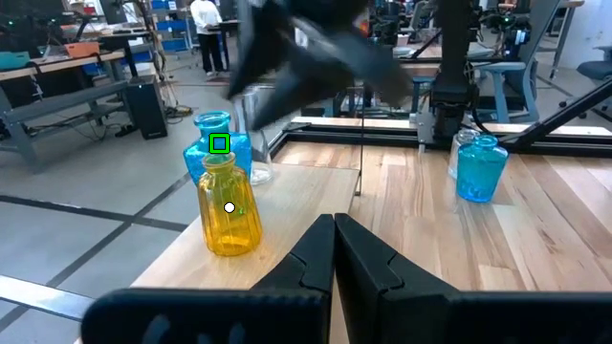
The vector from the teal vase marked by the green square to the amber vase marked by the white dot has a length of 96 mm.
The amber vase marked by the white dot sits 330 mm from the camera.
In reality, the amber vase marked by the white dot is 58 mm wide.
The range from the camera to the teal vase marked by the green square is 387 mm.
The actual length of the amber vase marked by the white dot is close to 116 mm.
